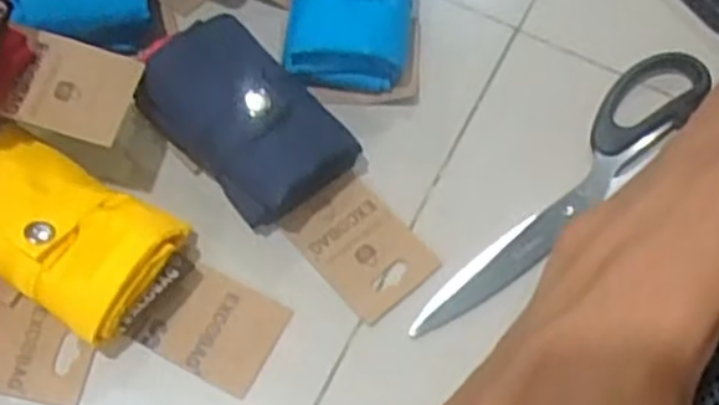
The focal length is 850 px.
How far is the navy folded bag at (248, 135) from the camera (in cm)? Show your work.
Opposite edges: (170, 38), (317, 194)
True span ≈ 9.8 cm
Span in pixels = √((317 − 170)² + (194 − 38)²) = 214 px
Distance = focal length × true span ÷ span in pixels = 850 × 9.8 ÷ 214 = 38.9 cm
